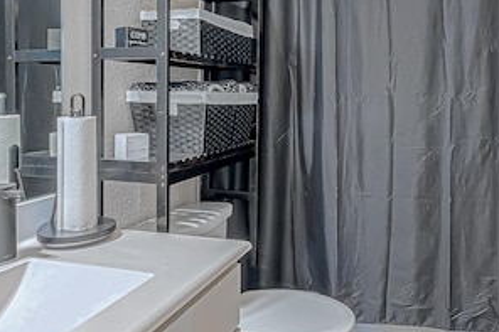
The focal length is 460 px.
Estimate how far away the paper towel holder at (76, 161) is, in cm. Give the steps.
Edges: (76, 94), (76, 247)
True span: about 34.7 cm
Apparent span = 247 - 94 = 153 px
Distance = focal length * true span / apparent span = 460 * 34.7 / 153 = 104.3 cm
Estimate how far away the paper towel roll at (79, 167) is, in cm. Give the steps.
Edges: (76, 116), (76, 233)
True span: about 26.8 cm
Apparent span = 233 - 116 = 117 px
Distance = focal length * true span / apparent span = 460 * 26.8 / 117 = 105.4 cm
